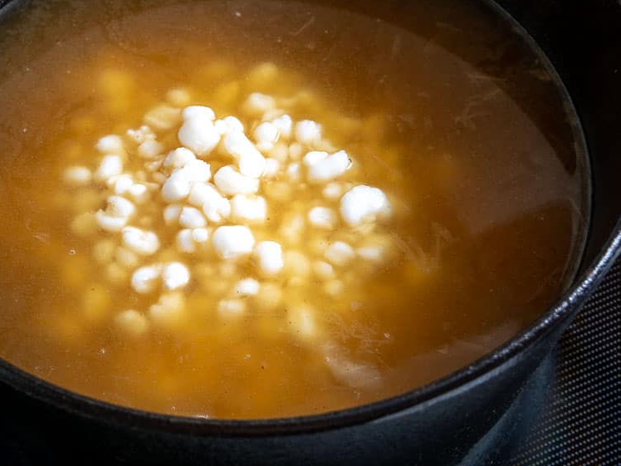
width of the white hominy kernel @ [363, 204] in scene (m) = 0.017
